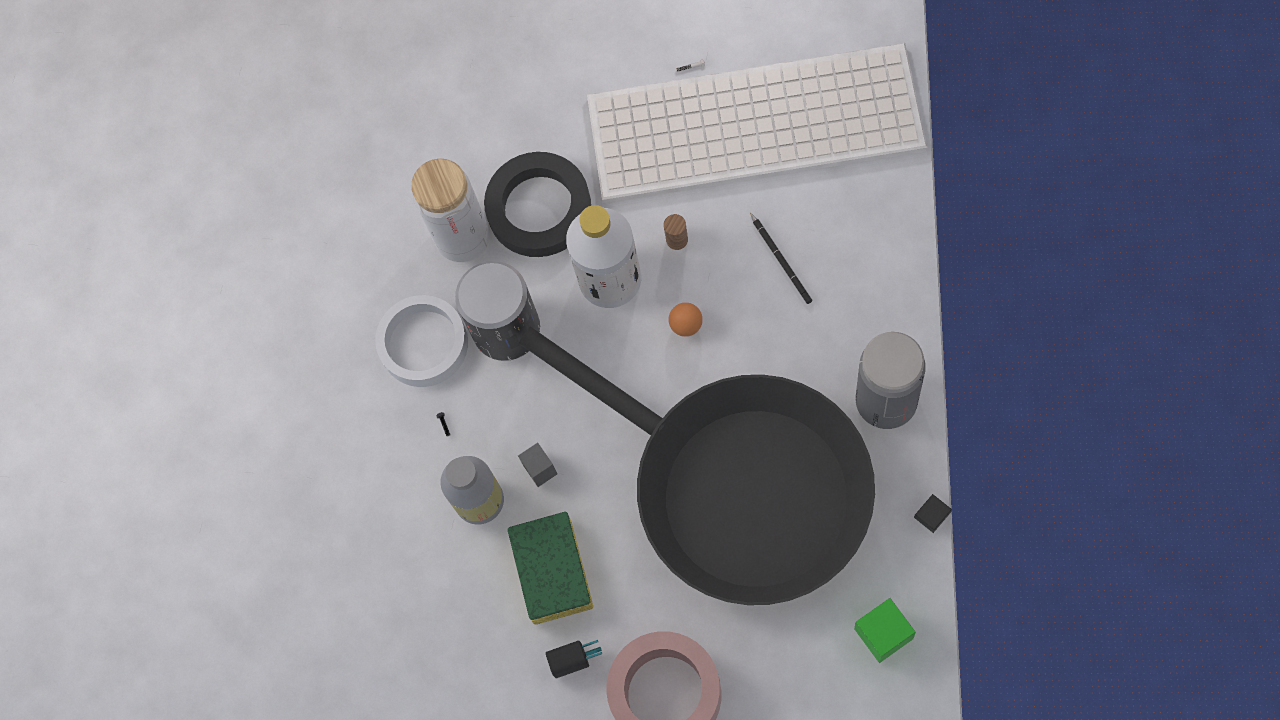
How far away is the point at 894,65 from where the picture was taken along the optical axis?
6.451 ft

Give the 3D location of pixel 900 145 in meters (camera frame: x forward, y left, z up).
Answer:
(1.935, -0.283, 0.233)

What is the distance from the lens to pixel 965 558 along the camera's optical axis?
8.804 ft

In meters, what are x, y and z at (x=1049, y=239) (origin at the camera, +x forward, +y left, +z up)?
(2.836, -0.652, 0.192)

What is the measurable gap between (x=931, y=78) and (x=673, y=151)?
1.110 m

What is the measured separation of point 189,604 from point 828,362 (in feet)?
2.336

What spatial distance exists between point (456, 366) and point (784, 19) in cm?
54.3

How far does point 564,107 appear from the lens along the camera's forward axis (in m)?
1.998

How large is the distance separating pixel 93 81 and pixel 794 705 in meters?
1.068

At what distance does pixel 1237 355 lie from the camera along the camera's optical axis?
275.1 centimetres

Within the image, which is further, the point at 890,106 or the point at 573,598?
the point at 890,106

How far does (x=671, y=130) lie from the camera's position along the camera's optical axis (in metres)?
1.959

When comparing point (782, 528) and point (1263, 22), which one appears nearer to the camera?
point (782, 528)

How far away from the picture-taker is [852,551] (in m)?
1.766

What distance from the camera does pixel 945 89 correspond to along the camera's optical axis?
2.935 m

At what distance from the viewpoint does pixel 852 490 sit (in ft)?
5.959

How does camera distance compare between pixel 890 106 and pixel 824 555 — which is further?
pixel 890 106

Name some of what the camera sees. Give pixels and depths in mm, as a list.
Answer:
- cube (884, 630): 1740 mm
- ball (685, 319): 1868 mm
